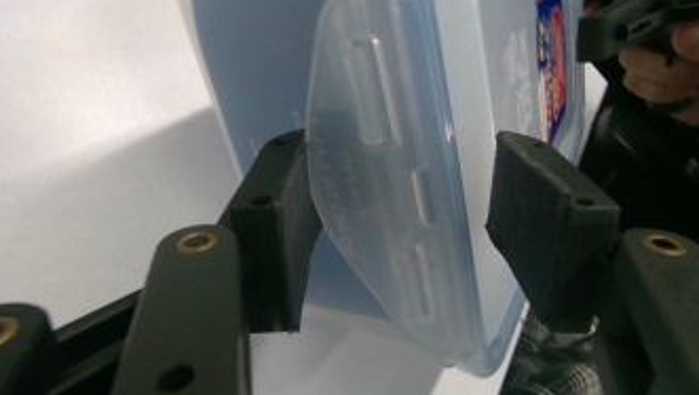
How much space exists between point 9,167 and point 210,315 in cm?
9.9

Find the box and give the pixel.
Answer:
[455,53]

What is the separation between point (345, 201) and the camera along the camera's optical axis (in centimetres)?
12.0

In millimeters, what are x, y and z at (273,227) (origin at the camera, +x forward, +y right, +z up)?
(81, -13, -5)

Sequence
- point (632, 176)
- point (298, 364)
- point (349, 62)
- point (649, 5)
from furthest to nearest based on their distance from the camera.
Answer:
1. point (632, 176)
2. point (649, 5)
3. point (298, 364)
4. point (349, 62)

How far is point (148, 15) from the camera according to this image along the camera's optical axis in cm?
17.4

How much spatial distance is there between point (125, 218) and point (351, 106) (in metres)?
0.08

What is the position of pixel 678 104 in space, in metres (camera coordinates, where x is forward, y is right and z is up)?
(0.281, 0.213, 0.060)

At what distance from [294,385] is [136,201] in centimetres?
7.4

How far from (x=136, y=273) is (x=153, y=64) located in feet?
0.26

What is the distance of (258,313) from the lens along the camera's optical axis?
0.08 metres

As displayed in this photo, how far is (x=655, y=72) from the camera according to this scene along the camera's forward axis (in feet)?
0.88

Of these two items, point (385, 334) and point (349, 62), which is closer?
point (349, 62)

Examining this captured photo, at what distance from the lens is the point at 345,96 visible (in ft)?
0.34

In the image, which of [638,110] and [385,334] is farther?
[638,110]

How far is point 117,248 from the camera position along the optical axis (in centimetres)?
13.2

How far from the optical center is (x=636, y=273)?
0.210 ft

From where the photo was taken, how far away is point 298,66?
116mm
